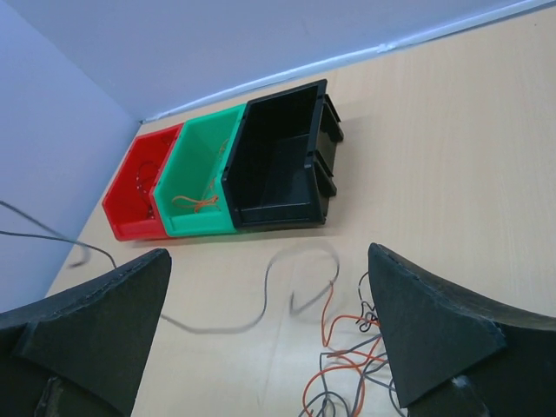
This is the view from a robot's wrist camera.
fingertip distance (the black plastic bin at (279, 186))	13 inches
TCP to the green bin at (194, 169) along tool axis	12 inches
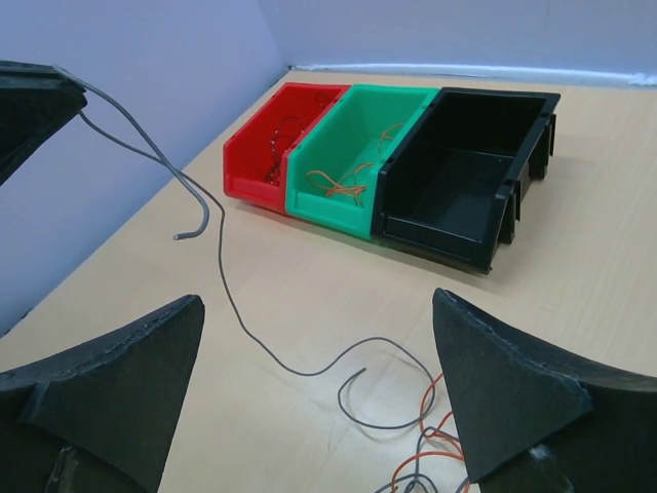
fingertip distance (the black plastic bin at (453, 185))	13 inches
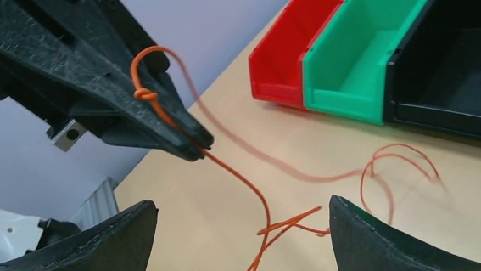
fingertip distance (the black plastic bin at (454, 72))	14 inches
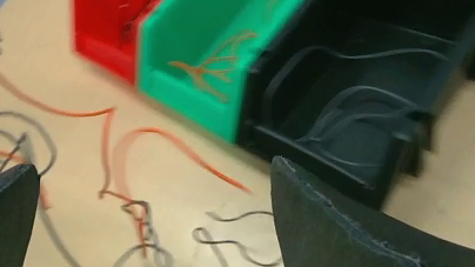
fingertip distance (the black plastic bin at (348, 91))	11 inches
